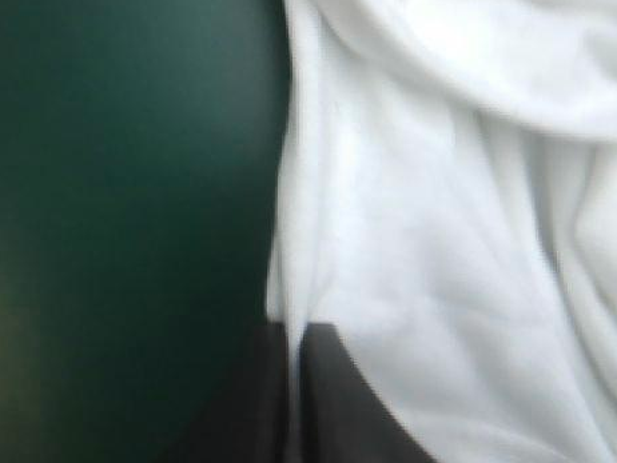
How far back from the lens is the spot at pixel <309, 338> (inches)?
~4.3in
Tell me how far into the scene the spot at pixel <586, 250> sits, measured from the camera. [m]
~0.167m
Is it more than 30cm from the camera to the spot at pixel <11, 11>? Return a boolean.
false
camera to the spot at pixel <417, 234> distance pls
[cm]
~15.9cm
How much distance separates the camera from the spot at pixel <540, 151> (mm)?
~170mm
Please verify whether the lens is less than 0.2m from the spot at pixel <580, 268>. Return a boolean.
true
